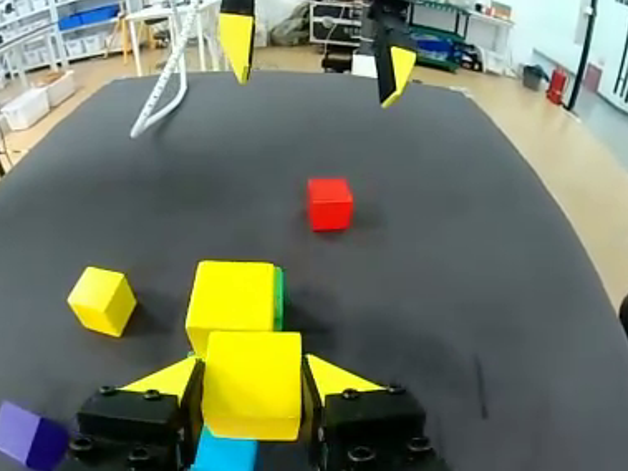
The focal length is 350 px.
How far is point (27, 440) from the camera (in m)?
0.123
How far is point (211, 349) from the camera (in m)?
0.104
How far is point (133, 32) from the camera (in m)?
1.871
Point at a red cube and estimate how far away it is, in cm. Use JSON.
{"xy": [328, 194], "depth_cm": 26.3}
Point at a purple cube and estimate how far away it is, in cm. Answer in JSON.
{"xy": [27, 437], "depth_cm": 12.4}
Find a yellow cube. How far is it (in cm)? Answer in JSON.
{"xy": [100, 299], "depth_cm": 19.2}
